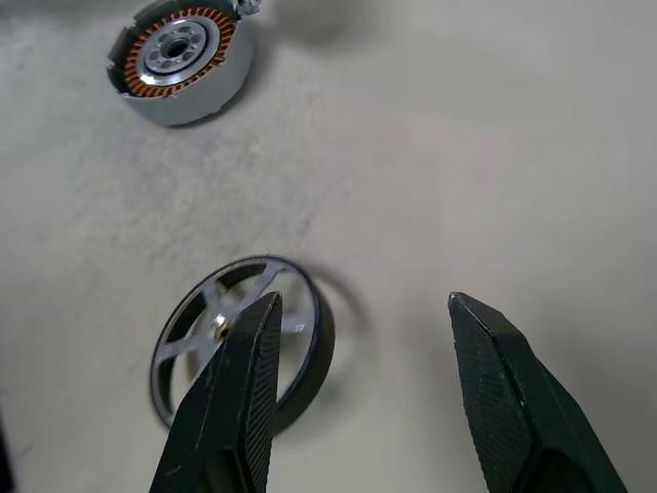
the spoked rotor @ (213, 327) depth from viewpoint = 16.3 cm
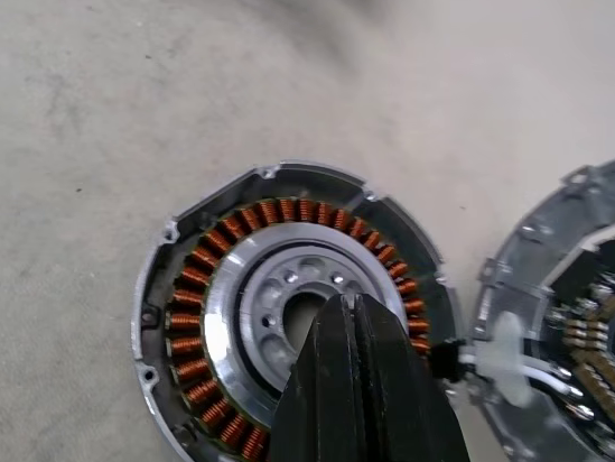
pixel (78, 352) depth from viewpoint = 10.7 cm
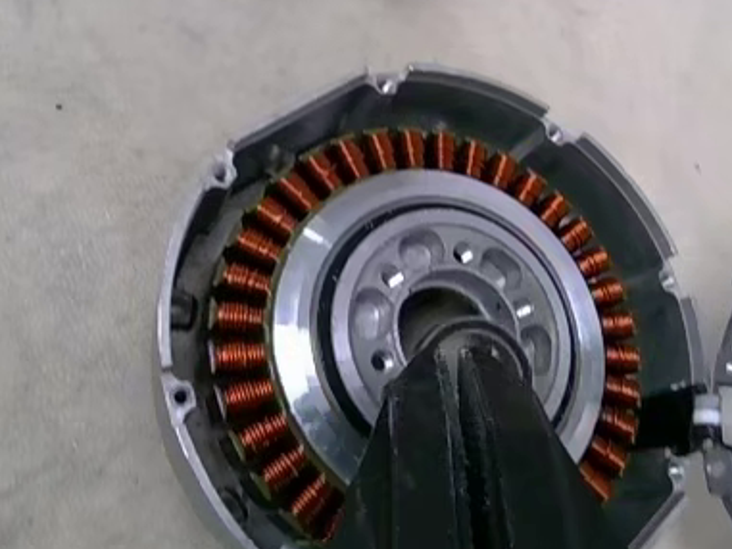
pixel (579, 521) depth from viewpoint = 6.5 cm
